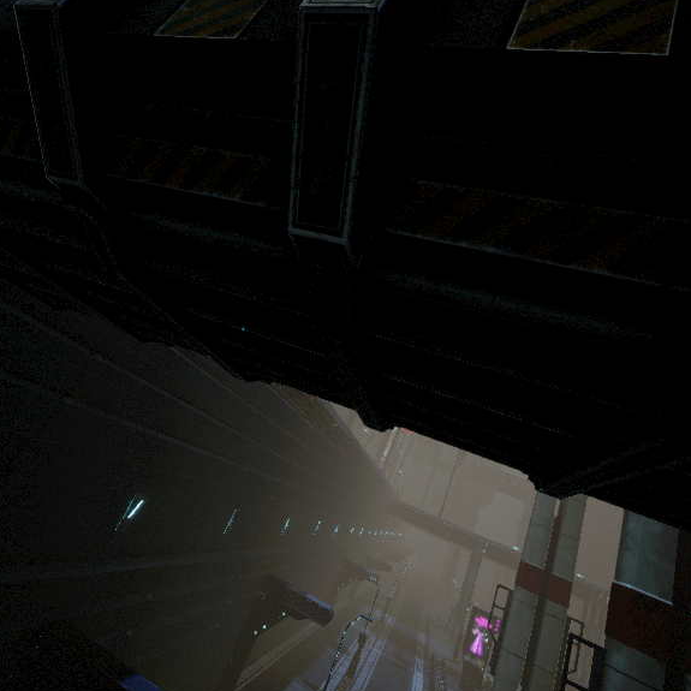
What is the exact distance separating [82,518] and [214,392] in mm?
4028

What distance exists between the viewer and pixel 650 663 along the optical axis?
759 cm

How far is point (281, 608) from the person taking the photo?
1771 cm

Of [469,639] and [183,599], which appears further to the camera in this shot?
[469,639]

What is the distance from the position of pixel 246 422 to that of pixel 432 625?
5018 centimetres

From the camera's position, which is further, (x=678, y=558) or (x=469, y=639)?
(x=469, y=639)

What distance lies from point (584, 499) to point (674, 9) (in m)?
21.7

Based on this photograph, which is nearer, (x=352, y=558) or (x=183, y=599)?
(x=183, y=599)

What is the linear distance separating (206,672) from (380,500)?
108 ft

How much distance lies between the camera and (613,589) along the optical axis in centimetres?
855

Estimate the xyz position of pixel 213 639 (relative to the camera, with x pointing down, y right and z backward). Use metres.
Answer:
(11.87, -5.30, -15.48)

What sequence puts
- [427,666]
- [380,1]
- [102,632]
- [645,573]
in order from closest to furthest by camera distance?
[380,1]
[645,573]
[102,632]
[427,666]

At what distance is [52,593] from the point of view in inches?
315

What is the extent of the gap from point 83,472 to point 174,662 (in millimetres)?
9595

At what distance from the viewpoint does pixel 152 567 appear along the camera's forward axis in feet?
34.9

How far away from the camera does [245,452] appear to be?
44.3 ft

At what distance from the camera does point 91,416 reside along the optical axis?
7694 mm

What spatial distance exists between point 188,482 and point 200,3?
11885 millimetres

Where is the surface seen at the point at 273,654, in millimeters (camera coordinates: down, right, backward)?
(18311, -4231, -22632)

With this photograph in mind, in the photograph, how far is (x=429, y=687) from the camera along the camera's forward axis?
2625 cm

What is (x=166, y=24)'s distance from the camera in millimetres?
1561

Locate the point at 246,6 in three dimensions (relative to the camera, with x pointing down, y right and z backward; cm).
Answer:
(-129, -37, -150)

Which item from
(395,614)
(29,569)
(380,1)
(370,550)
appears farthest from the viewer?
(370,550)
